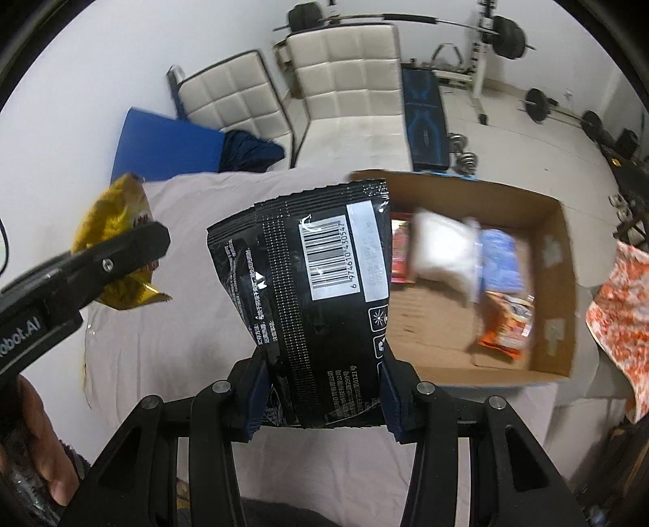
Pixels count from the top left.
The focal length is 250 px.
> How much jaw opening does the black packet require?
6.0 centimeters
> From the camera, how far is the cardboard box located at (436, 328)?
33.7 centimeters
